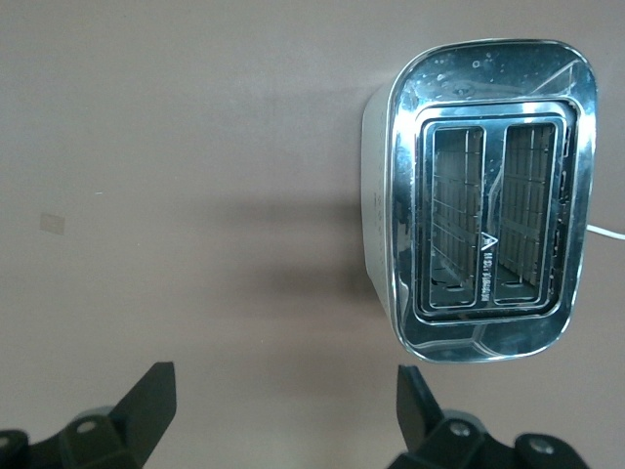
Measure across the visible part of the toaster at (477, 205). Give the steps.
Real size ≈ 24.7 cm
Edges: (474, 361), (481, 40)
Size in the image = √((481 - 474)² + (361 - 40)²) = 321 px
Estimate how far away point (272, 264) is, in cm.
48.4
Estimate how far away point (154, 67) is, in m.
0.430
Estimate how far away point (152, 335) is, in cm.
50.6
